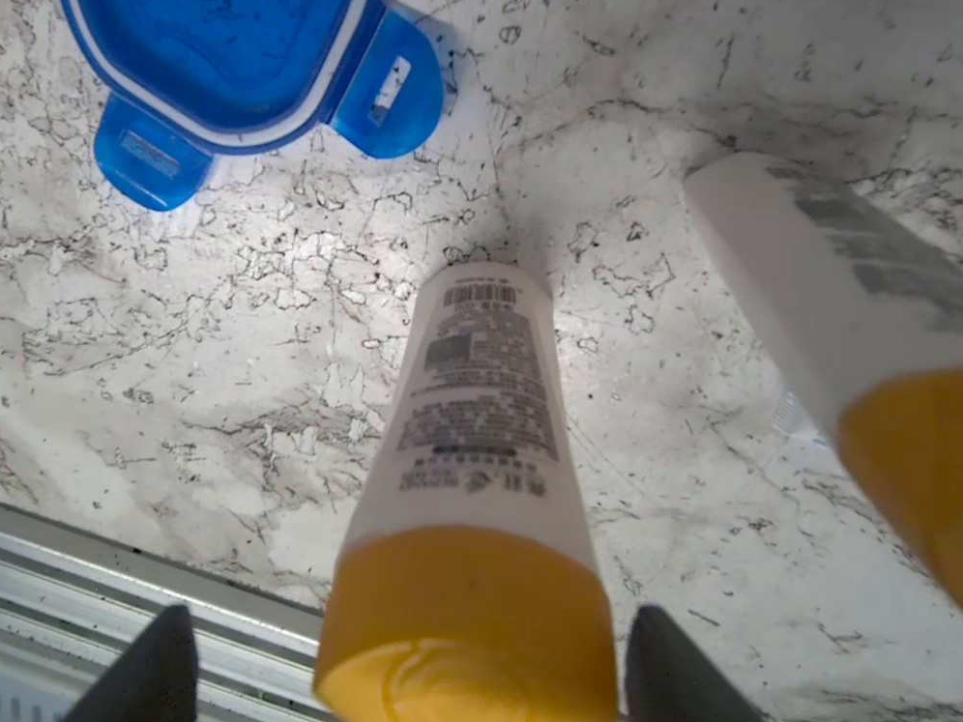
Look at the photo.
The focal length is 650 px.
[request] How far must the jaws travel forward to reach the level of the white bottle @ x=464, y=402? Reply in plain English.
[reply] Measured along the approach axis, the fingertips are short of the white bottle @ x=464, y=402 by 4.0 cm.
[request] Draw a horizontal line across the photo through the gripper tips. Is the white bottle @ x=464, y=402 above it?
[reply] Yes.
